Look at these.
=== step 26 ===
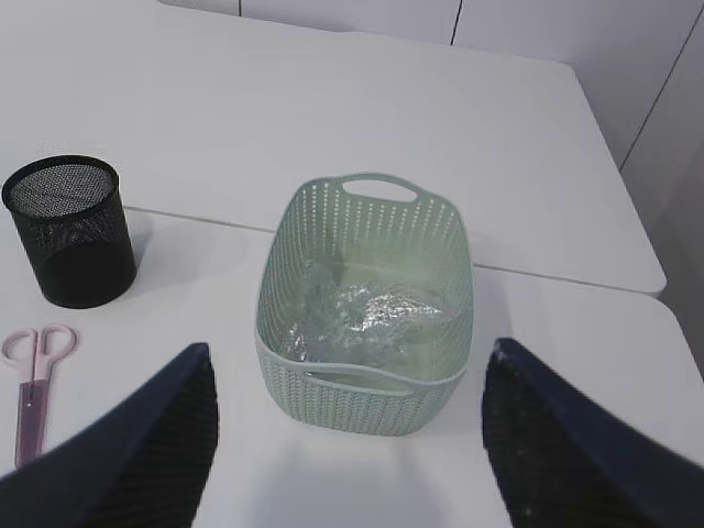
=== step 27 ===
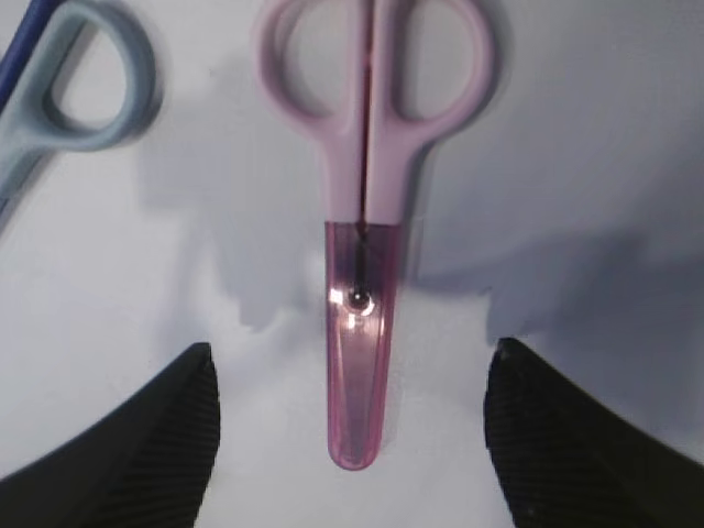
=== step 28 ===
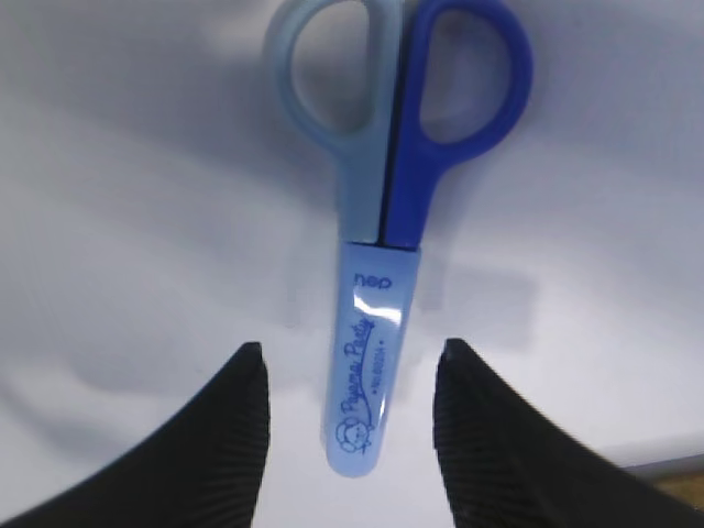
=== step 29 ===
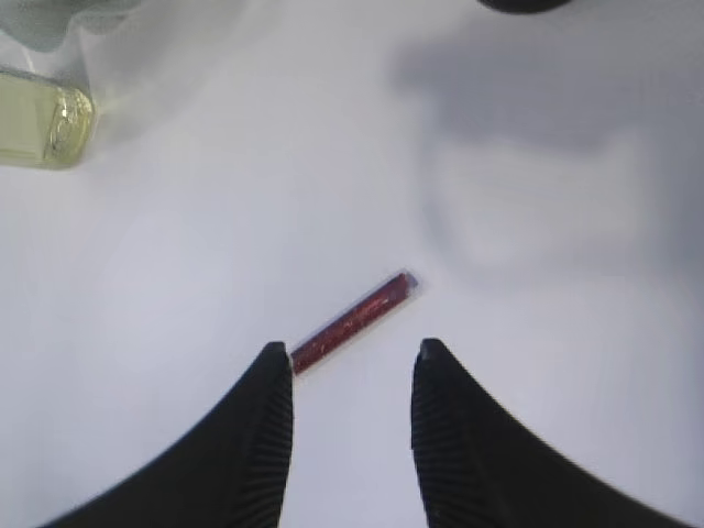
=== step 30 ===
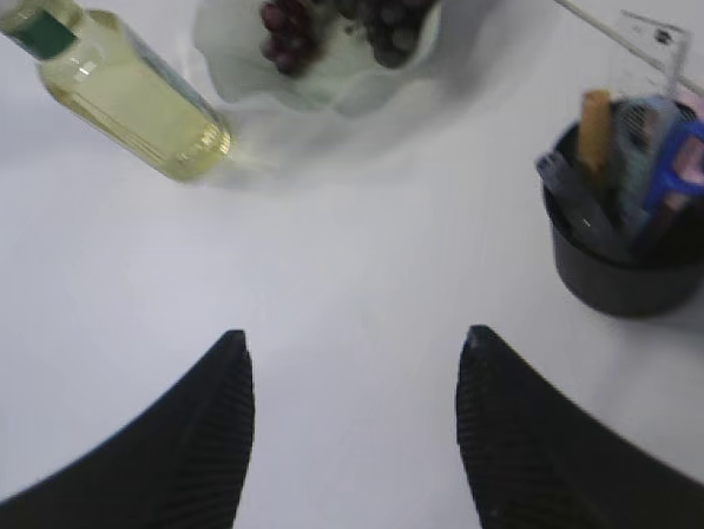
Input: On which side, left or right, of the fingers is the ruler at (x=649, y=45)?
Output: right
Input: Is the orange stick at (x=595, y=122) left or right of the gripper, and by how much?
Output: 10.6 centimeters right
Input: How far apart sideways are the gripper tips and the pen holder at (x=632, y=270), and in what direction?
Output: 11.5 centimeters right
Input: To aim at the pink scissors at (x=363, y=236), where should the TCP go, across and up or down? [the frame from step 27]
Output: 0.4 centimeters right; 2.1 centimeters up
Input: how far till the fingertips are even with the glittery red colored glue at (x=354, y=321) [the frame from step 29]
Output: 16.2 centimeters
